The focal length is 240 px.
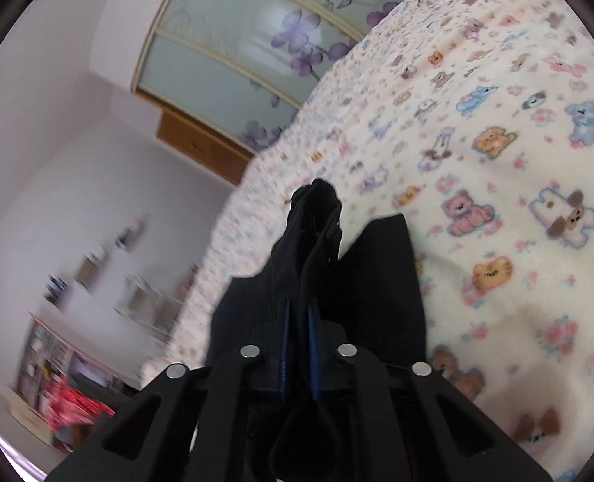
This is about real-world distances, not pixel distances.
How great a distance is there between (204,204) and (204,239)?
550 millimetres

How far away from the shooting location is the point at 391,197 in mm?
204

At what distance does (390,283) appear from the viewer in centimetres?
13.8

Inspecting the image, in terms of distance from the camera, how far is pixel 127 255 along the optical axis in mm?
2120

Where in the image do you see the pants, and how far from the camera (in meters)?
[376, 270], 0.150 meters

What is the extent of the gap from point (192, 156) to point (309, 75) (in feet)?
7.354

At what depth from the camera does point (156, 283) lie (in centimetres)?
221.2

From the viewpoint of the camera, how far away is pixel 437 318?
0.360ft

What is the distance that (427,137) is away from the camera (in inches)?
7.49

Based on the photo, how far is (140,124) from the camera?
2715 millimetres

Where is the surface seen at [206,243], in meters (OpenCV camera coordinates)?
(-1.117, 0.032, 2.826)

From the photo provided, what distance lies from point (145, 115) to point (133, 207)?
143.8 centimetres

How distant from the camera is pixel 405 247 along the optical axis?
0.468 feet

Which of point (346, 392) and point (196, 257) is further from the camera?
point (196, 257)

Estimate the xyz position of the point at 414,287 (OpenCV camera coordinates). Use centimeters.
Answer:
(6.8, 2.7, 12.5)

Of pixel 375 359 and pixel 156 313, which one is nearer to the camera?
pixel 375 359

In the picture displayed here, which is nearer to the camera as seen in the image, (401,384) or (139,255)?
(401,384)

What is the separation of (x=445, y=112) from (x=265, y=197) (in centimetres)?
59.9
